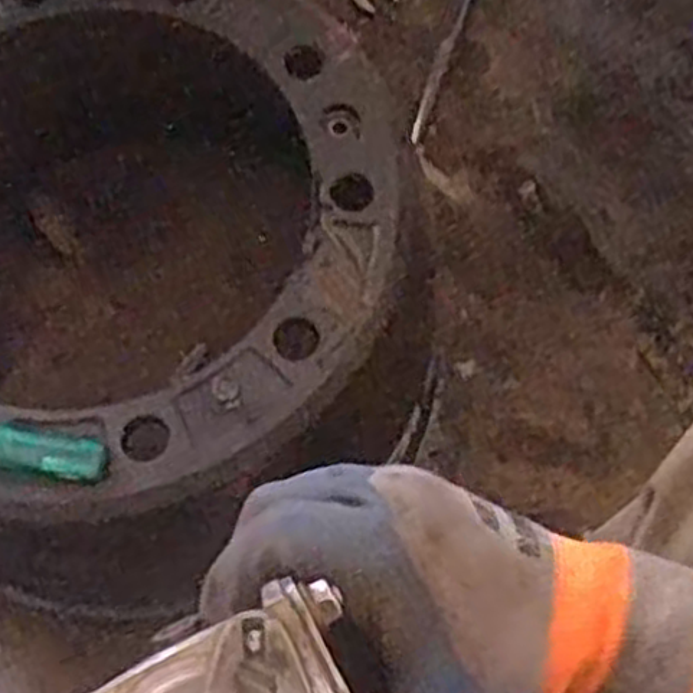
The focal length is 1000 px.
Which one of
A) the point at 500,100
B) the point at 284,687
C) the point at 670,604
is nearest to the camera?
the point at 284,687

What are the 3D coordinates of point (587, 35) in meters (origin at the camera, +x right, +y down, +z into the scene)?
(0.231, -0.299, 0.971)

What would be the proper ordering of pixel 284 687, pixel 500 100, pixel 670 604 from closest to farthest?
1. pixel 284 687
2. pixel 670 604
3. pixel 500 100

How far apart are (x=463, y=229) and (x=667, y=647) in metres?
0.616

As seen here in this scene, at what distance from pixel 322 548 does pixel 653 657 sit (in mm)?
111

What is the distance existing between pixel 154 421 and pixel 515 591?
30.3 cm

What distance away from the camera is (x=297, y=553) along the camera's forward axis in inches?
11.22

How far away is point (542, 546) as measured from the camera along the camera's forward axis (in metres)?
0.327

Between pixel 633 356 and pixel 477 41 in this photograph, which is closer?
pixel 633 356

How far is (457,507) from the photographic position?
0.318 meters

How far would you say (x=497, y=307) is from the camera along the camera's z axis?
86.9 centimetres

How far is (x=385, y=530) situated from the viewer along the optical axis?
29.7 centimetres

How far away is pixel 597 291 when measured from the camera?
2.885 ft

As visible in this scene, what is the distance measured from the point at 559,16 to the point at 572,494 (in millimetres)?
473

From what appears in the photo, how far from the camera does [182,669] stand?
25.5 cm

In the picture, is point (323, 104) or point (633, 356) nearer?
point (323, 104)

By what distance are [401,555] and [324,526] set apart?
2.4 cm

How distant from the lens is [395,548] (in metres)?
0.294

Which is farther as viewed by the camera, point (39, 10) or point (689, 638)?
point (39, 10)

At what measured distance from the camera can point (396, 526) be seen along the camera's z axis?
299 millimetres

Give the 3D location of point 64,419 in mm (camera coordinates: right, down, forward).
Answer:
(-159, 41, 560)

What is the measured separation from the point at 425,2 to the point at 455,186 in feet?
0.655

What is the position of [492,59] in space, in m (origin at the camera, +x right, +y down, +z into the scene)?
(0.138, -0.272, 0.956)
